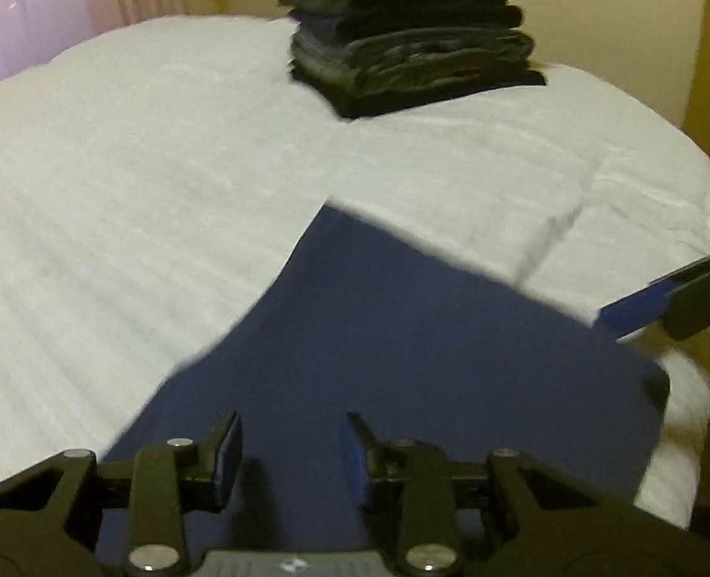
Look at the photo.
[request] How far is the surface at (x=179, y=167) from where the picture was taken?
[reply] 0.470 m
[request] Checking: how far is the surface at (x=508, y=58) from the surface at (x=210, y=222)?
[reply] 0.550 m
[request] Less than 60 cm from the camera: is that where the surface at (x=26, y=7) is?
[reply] No
